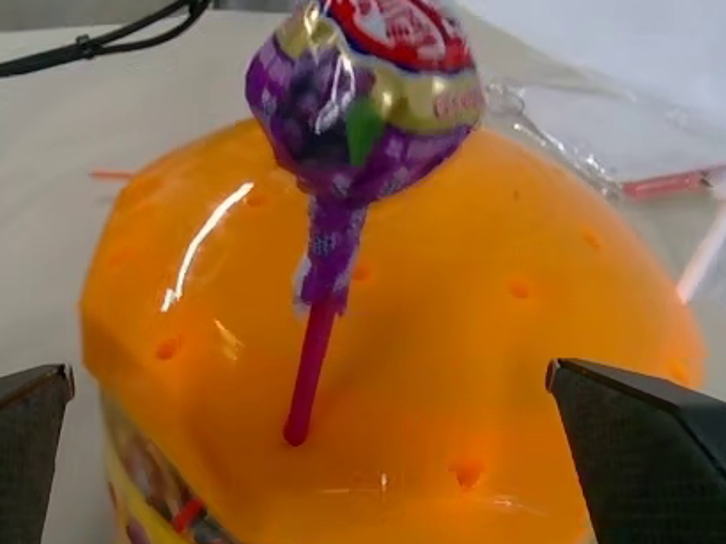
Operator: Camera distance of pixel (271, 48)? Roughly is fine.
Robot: Estimated at 9 cm.
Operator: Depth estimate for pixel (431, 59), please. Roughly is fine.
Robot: Estimated at 8 cm.
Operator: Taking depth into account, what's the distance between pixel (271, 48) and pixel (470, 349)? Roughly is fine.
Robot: About 7 cm, straight-line.
